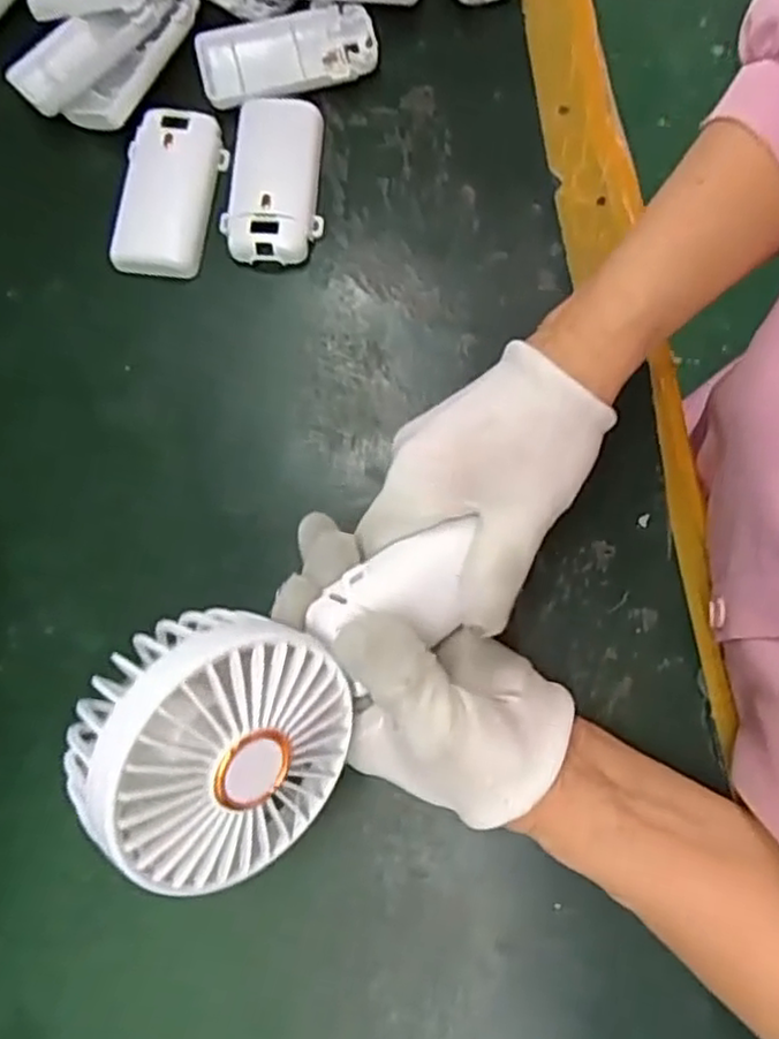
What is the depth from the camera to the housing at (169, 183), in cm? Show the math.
Edge pixels: (185, 110), (153, 276)
True size across the view ≈ 8.9 cm
Apparent size = √((185 − 153)² + (276 − 110)²) = 169 px
Focal length ≈ 780 px
Distance = focal length × true size / apparent size = 780 × 8.9 / 169 = 41.1 cm
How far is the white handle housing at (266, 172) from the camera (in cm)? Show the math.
Edge pixels: (274, 98), (274, 264)
True size across the view ≈ 8.8 cm
Apparent size = 264 − 98 = 166 px
Distance = focal length × true size / apparent size = 780 × 8.8 / 166 = 41.3 cm
